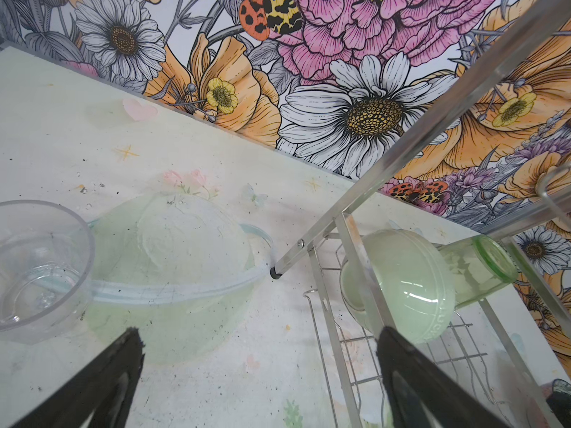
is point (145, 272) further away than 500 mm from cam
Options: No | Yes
No
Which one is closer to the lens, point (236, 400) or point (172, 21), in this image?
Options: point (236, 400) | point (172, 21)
point (236, 400)
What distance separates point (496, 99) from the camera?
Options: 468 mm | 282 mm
468 mm
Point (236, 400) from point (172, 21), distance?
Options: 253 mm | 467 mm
467 mm
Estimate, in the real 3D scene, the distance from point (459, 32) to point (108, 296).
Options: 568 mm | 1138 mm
568 mm
